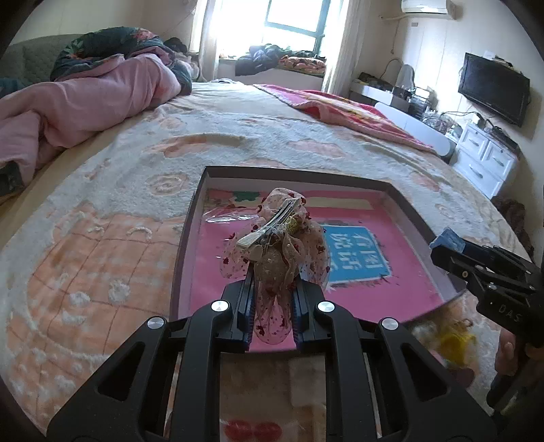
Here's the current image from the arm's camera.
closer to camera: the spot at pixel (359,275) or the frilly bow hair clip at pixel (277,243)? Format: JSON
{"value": "frilly bow hair clip at pixel (277,243)"}
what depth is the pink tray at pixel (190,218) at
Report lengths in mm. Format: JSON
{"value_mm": 189}
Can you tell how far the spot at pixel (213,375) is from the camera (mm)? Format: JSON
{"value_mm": 47}
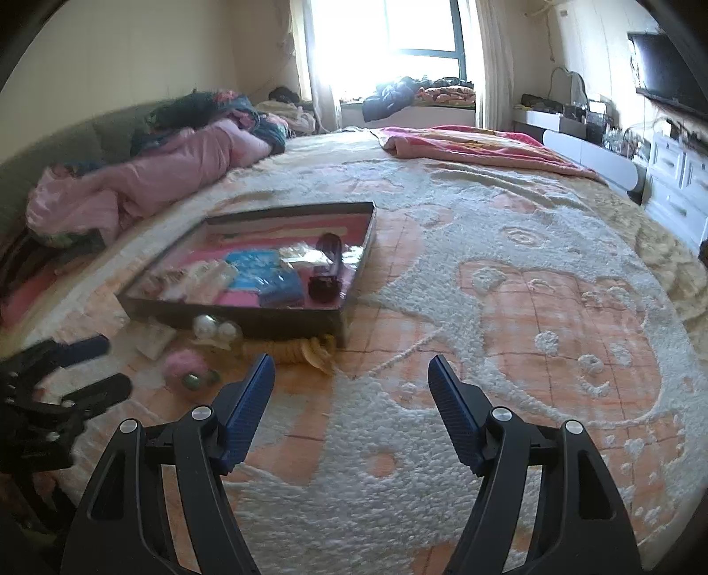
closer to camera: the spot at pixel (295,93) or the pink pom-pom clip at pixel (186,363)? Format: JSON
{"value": "pink pom-pom clip at pixel (186,363)"}
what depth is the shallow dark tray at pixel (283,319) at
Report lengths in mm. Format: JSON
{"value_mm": 200}
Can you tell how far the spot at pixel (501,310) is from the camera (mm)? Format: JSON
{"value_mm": 219}
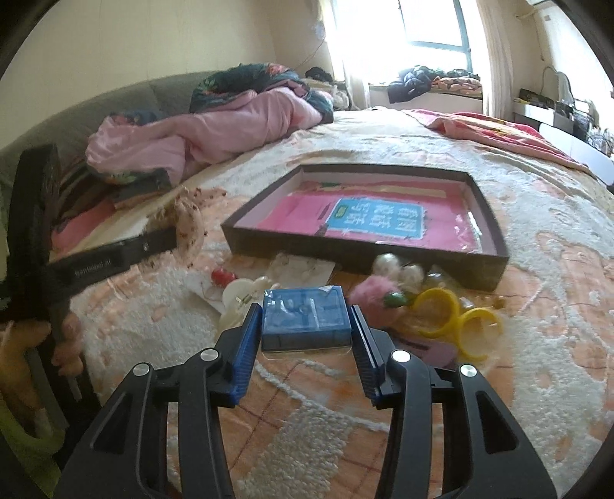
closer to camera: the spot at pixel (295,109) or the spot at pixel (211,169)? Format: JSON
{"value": "spot at pixel (211,169)"}
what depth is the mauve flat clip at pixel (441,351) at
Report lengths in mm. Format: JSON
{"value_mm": 113}
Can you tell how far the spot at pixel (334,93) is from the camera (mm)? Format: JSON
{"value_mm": 1907}
